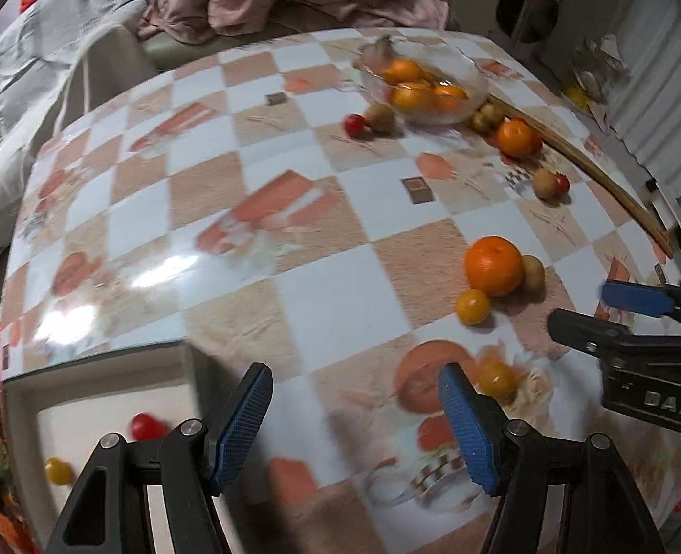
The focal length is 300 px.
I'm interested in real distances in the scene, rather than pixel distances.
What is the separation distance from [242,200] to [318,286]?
0.293ft

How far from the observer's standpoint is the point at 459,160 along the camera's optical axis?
0.23 m

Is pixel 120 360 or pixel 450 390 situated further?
pixel 120 360

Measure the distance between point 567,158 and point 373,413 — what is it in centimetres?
33.2

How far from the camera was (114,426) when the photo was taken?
138 millimetres

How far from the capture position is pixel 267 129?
242 millimetres

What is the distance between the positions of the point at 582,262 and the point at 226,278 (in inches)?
10.93

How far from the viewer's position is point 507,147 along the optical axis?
227 millimetres

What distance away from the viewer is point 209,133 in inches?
9.54

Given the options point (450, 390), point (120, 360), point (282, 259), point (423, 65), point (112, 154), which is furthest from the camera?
point (423, 65)

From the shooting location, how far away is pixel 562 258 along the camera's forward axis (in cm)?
19.6

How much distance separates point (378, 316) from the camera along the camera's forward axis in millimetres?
176

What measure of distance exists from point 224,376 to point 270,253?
8.2 cm

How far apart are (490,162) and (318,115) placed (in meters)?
0.16

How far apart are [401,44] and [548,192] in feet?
0.74

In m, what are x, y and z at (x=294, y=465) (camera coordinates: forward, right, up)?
(0.140, -0.026, -0.102)

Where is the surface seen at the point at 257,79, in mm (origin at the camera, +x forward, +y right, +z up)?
(283, -97, 226)

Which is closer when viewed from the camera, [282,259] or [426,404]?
[426,404]

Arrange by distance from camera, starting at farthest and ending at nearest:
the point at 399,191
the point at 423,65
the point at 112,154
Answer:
1. the point at 423,65
2. the point at 112,154
3. the point at 399,191

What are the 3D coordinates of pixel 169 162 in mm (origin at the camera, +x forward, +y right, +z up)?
(228, -156, 104)

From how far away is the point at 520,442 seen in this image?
0.205ft

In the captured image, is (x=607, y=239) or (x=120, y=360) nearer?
(x=120, y=360)

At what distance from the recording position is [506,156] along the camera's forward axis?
240mm
